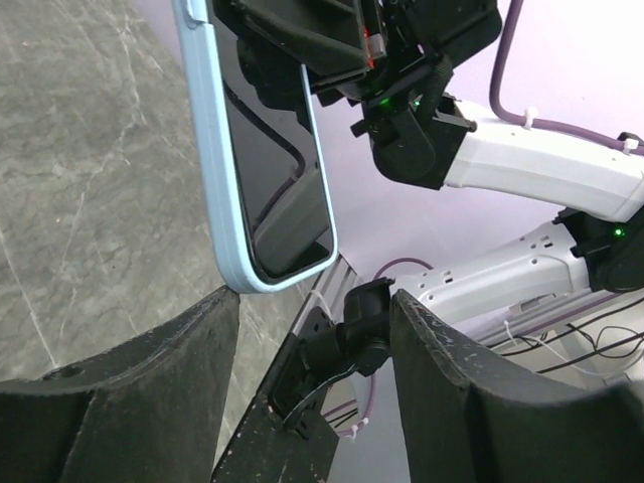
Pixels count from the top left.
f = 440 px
Question: Left or right of the claw is the phone case near (195, 29)? Reply in plain English.
Answer: The phone case near (195, 29)? left.

Question: What advance is still needed to bring the fingertips level with the phone case near (195, 29)? Reply in plain English.
Answer: 46 millimeters along the approach axis.

